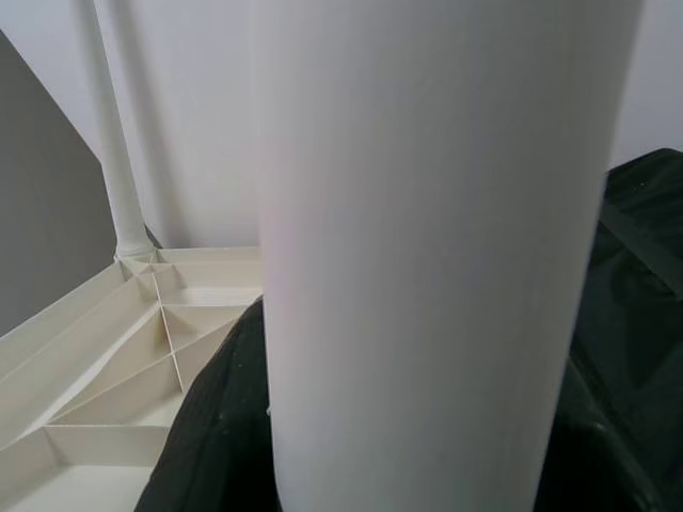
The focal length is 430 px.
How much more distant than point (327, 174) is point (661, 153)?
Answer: 34.4 centimetres
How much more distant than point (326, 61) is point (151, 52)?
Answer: 46.0 centimetres
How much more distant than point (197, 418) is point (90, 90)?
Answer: 42.8 centimetres
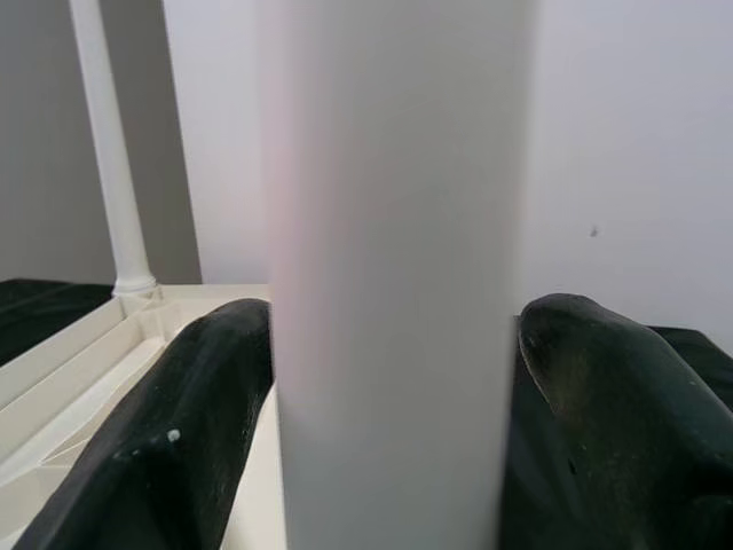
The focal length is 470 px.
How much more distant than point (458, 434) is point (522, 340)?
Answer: 2.3 centimetres
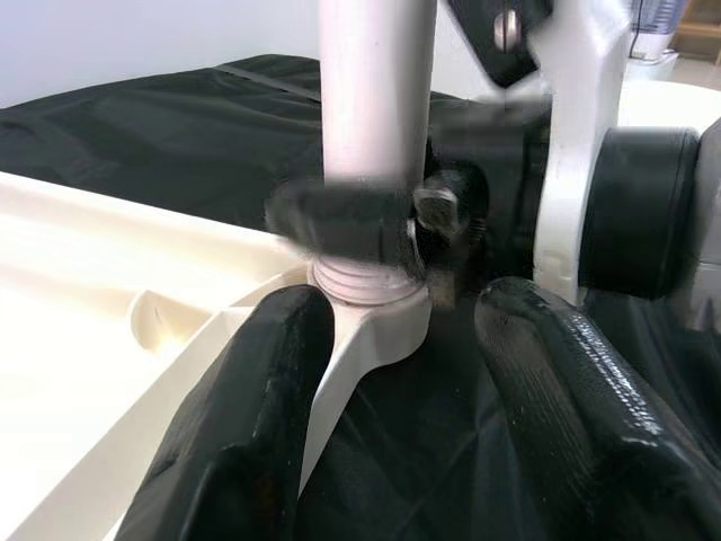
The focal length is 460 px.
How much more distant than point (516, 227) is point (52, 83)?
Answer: 33.7 centimetres
